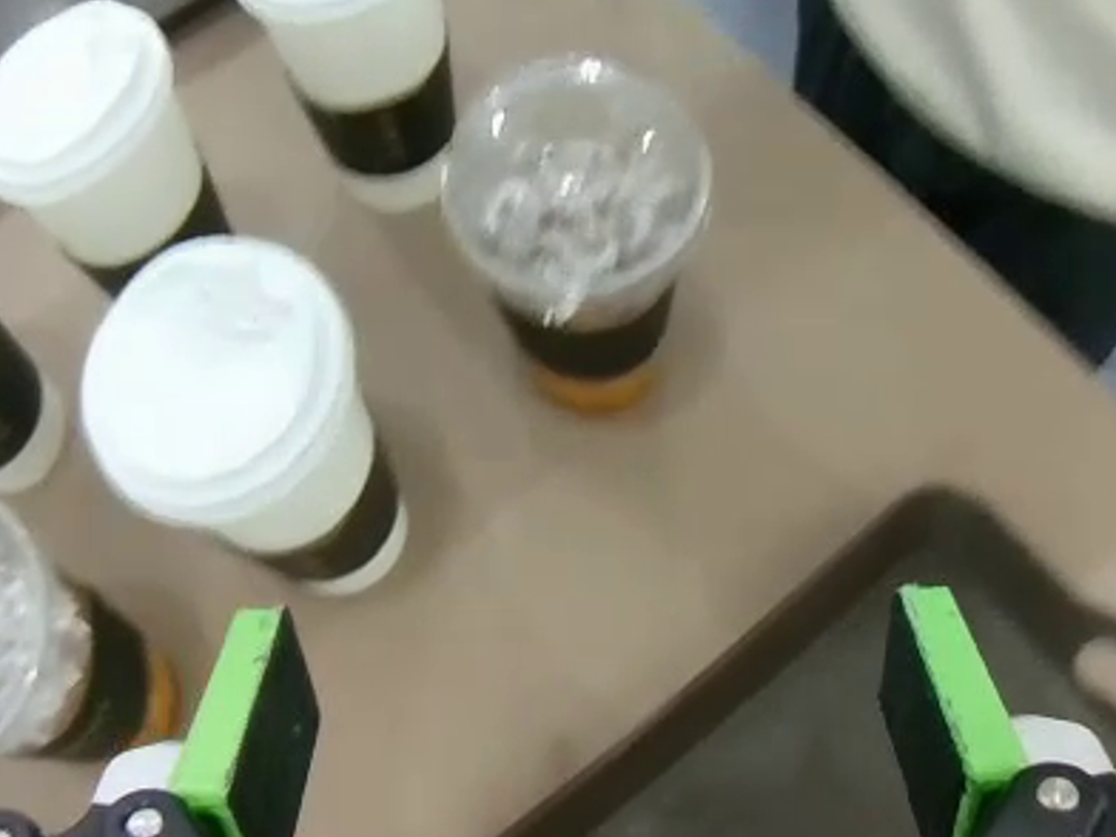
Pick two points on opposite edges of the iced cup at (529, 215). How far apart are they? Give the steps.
Real size ≈ 8.3 cm
Edges: (446, 189), (682, 264)
Apparent size = √((682 − 446)² + (264 − 189)²) = 248 px
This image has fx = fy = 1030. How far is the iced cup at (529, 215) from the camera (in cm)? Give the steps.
Depth = focal length × real size ÷ apparent size = 1030 × 8.3 ÷ 248 = 34.5 cm
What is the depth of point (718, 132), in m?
0.540
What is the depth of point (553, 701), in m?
0.397
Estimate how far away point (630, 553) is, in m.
0.430
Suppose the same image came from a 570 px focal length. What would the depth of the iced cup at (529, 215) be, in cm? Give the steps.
Depth = focal length × real size ÷ apparent size = 570 × 8.3 ÷ 248 = 19.1 cm
